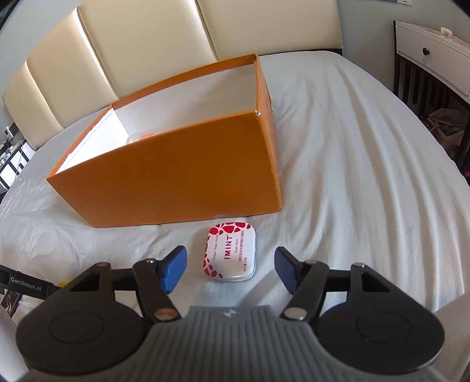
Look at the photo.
How broad is the mint tin at pixel (231, 251)? -> My estimate is 47 mm.
i need the depth for the orange cardboard box at pixel (182, 173) -> It's about 186 mm away.
Camera-to-mint tin at pixel (231, 251) range? -> The depth is 194 mm.
